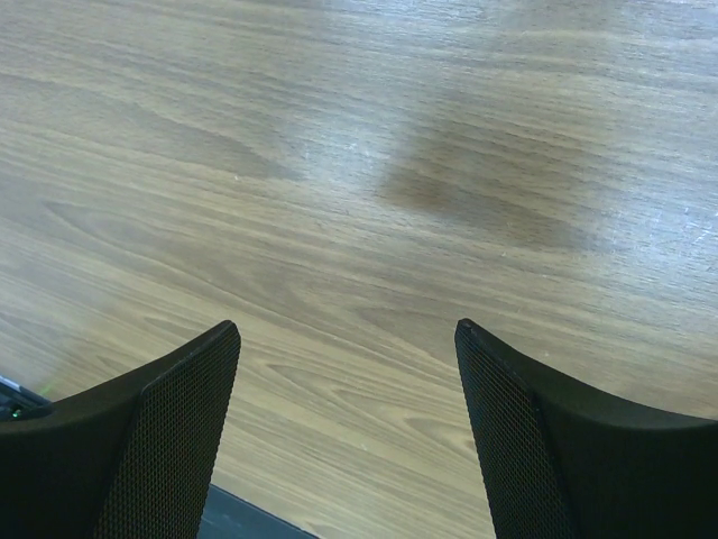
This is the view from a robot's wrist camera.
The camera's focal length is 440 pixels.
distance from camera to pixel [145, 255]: 267 mm
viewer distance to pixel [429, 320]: 212 mm
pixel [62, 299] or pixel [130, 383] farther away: Pixel [62, 299]
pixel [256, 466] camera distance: 346 mm
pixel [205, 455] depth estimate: 117 mm
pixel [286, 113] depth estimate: 186 mm
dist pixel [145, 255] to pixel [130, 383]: 196 mm
